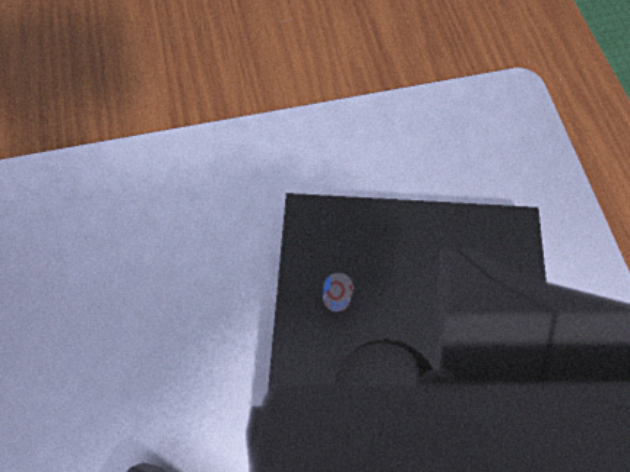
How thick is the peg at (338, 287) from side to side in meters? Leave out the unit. 0.011
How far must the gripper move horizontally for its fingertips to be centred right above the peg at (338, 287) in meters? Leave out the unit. 0.028
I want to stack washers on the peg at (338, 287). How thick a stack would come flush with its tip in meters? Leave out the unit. 0.019
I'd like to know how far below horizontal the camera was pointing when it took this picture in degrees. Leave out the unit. 72
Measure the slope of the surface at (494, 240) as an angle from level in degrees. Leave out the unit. 0
